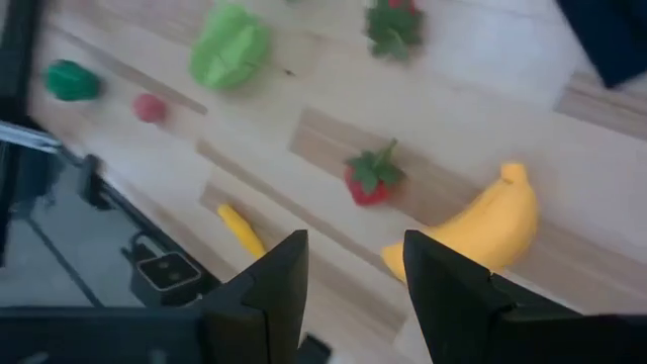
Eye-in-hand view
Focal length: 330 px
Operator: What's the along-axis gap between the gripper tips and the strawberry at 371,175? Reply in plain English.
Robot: The approach depth from the fingertips to the strawberry at 371,175 is about 0.091 m.
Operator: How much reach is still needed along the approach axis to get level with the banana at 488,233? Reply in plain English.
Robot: Only counting the approach direction, the banana at 488,233 is forward of the fingertip plane by 0.053 m.
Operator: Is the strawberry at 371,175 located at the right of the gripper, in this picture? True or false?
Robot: True.
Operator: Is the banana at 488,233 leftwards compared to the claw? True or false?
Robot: False.
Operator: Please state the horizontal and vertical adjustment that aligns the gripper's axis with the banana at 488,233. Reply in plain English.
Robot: The sideways and vertical offset from the gripper's axis to the banana at 488,233 is 0.073 m right and 0.027 m down.
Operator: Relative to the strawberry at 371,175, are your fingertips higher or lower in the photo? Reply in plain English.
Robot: The fingertips are lower in the photo.
